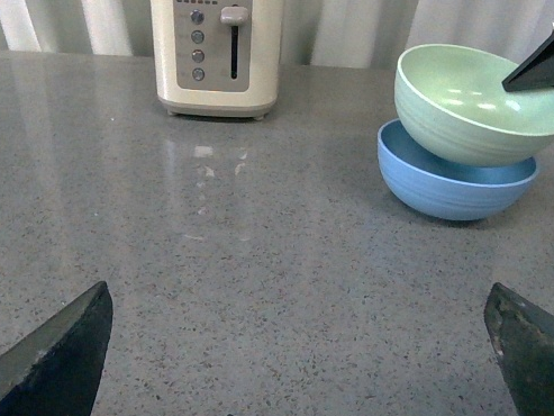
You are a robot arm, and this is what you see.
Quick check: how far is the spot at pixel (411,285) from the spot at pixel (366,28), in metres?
0.562 m
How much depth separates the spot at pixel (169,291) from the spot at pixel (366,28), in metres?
0.455 m
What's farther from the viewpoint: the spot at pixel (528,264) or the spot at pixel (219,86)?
the spot at pixel (219,86)
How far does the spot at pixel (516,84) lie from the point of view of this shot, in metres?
0.407 m
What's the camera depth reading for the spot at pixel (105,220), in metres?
0.368 m
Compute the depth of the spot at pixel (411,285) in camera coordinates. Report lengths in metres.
0.326 m
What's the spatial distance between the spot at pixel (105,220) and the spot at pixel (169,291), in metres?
0.107 m
